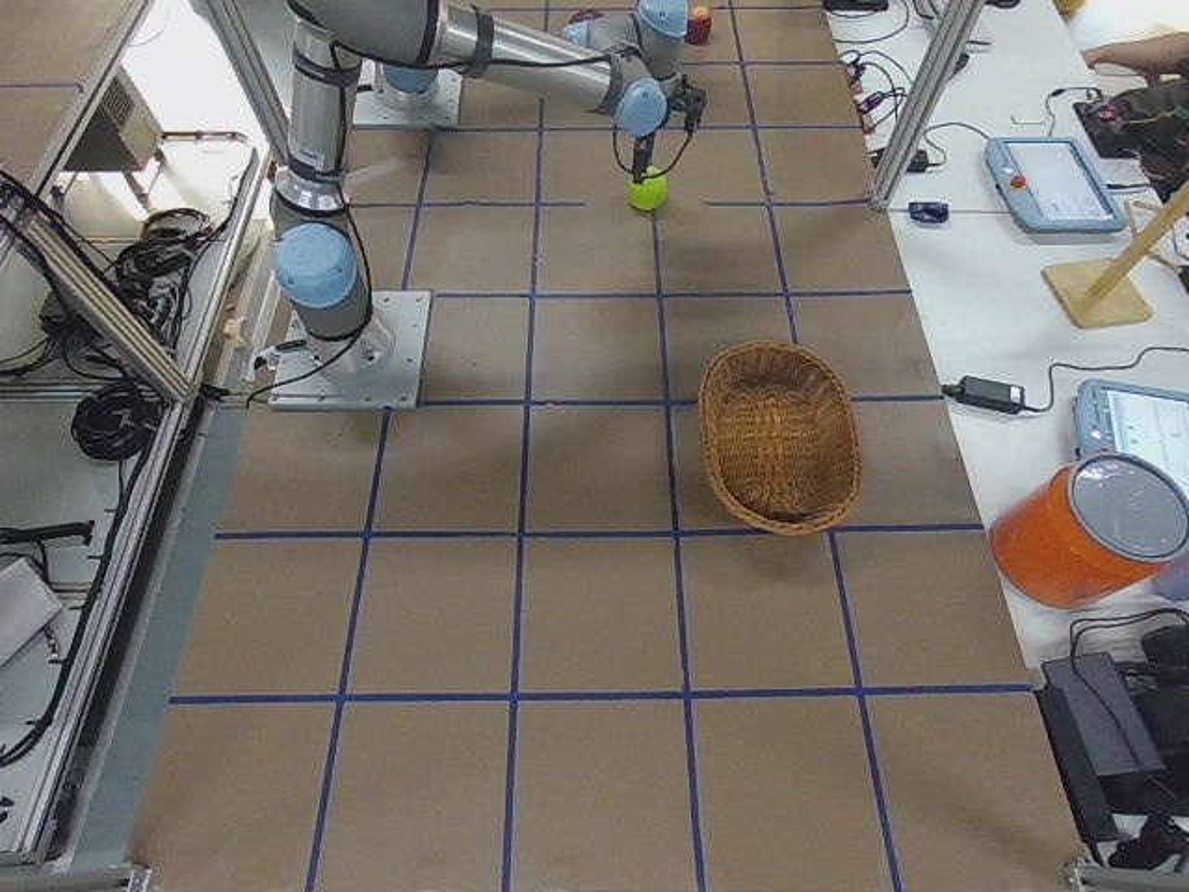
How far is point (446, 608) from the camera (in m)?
1.007
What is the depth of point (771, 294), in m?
1.301
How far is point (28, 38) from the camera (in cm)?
165.6
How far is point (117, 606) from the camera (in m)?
1.711
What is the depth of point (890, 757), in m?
0.903
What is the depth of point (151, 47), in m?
2.939
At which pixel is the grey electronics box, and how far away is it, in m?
(125, 134), 2.208 m
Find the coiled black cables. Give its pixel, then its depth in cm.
(112, 422), 198.8 cm
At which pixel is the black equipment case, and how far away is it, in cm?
(1117, 731), 90.2 cm
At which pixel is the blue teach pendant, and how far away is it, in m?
(1046, 186), 1.515 m
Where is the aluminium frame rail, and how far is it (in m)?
(26, 235), 1.426 m
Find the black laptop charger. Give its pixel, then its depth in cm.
(1004, 396), 125.4 cm
